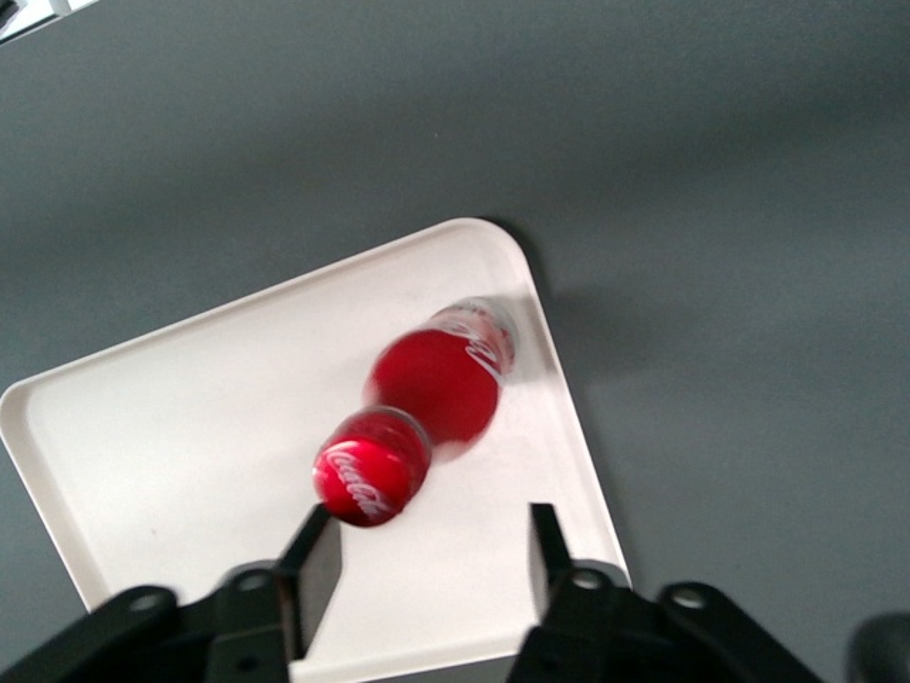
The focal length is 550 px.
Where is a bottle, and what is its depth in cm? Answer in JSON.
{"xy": [434, 383], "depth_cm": 19.2}
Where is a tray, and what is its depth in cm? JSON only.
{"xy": [162, 451], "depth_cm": 35.7}
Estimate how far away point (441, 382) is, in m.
0.19
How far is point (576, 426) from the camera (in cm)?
31.0
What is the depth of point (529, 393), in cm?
31.1
